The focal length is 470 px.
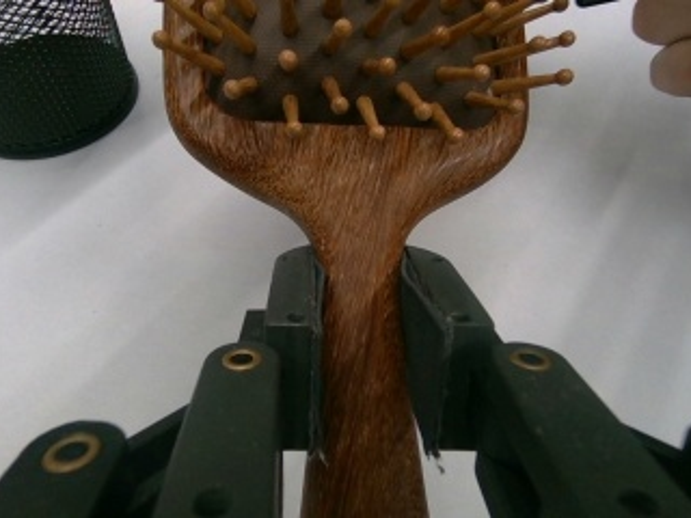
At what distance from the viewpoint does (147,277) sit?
168mm

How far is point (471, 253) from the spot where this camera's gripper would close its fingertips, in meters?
0.087

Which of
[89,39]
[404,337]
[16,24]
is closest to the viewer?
[404,337]

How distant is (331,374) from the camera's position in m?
0.084

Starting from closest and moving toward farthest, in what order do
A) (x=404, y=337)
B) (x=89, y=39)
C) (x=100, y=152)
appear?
(x=404, y=337)
(x=89, y=39)
(x=100, y=152)

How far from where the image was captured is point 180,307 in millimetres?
163

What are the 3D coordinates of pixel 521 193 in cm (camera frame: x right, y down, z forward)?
(7.4, -2.8, 20.5)

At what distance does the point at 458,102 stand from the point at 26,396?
15.2 centimetres

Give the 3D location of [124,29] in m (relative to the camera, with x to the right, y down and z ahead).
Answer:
(-0.121, -0.125, 0.246)

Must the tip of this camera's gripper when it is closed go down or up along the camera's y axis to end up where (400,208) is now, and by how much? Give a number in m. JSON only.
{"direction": "up", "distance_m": 0.017}

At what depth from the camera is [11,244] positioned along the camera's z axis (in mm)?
169

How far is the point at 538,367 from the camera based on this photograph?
0.068m

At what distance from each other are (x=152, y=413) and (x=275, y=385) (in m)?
0.100

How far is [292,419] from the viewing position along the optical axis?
73 mm

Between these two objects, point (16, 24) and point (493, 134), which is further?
point (16, 24)

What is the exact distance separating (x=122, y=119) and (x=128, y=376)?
12.3 centimetres

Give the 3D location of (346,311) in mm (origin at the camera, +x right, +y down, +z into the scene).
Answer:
(0, 10, 88)

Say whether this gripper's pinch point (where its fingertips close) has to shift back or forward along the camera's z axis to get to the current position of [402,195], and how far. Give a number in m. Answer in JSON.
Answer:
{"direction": "back", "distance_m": 0.024}

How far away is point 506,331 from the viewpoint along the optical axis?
17.0cm

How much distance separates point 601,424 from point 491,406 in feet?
0.048

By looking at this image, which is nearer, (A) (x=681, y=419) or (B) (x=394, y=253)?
(B) (x=394, y=253)

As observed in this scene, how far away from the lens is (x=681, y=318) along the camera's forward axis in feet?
0.586

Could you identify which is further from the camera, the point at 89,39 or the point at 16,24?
the point at 89,39

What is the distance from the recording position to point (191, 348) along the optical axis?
0.509ft

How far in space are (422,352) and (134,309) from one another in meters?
0.119

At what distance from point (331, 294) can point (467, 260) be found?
0.354ft

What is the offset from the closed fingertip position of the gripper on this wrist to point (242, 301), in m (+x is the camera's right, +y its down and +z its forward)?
(-0.038, 0.008, 0.053)
